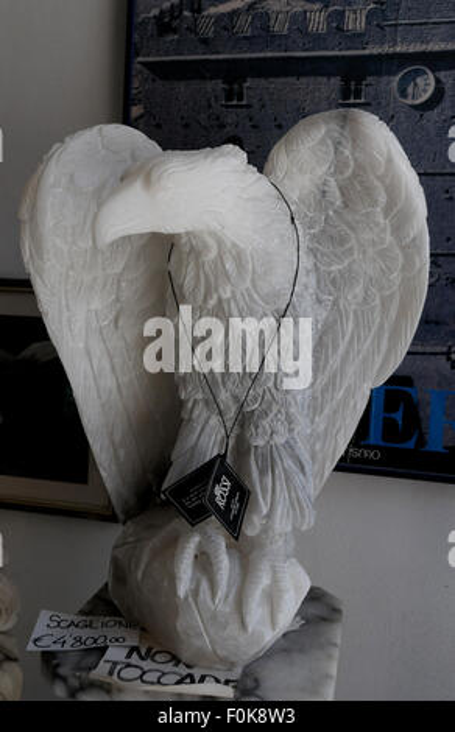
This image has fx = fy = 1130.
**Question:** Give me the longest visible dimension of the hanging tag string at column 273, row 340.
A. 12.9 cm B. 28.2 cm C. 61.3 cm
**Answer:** B

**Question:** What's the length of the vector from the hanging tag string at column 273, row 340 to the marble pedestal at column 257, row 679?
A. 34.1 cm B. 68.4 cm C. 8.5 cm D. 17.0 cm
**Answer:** A

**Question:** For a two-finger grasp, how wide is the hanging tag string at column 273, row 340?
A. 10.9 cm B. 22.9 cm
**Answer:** A

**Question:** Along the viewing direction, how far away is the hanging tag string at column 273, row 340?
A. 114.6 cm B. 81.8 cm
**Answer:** A

